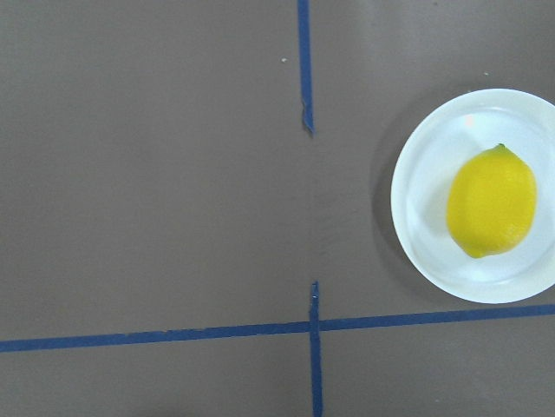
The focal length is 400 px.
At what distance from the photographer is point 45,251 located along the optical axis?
35.3 centimetres

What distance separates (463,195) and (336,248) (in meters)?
0.11

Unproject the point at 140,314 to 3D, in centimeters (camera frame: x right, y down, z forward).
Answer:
(-12.2, 9.2, 35.6)

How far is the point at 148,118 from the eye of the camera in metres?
0.35

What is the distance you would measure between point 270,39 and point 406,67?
12.3 centimetres

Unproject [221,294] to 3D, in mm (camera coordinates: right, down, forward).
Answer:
(-50, 74, 358)

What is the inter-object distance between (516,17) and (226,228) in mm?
323

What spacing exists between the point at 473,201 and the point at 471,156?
63mm

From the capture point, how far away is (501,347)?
1.206ft

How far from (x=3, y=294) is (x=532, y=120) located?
490mm

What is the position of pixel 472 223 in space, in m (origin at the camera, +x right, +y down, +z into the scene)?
(0.152, 0.010, 0.315)

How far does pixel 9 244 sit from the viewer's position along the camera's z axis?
0.35m

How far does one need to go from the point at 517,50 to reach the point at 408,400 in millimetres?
331

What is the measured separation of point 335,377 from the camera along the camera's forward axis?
36.2 centimetres

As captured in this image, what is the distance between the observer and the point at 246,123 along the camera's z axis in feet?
1.17

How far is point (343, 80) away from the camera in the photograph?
0.36 metres

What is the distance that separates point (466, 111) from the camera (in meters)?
0.35

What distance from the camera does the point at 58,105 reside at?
0.35 meters
